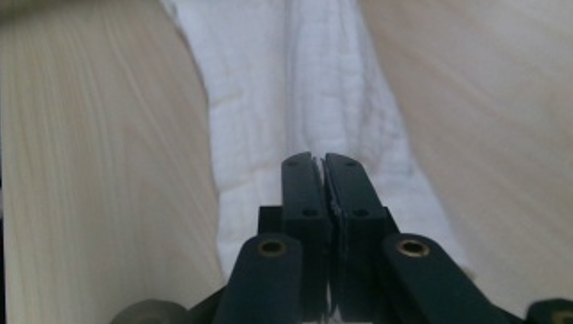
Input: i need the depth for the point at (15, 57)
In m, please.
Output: About 0.285 m from the camera.
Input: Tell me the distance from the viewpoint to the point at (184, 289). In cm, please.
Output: About 15.1 cm from the camera.
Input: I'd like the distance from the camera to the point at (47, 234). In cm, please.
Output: It's 18.0 cm away.
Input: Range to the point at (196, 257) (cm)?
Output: The depth is 15.8 cm.
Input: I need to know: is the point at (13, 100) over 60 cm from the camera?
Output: no
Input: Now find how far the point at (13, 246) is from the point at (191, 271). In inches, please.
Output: Around 3.7 in.
